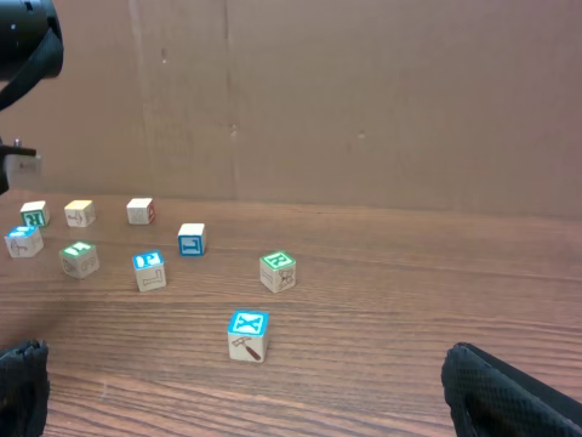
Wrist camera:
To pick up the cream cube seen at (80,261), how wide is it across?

4.2 cm

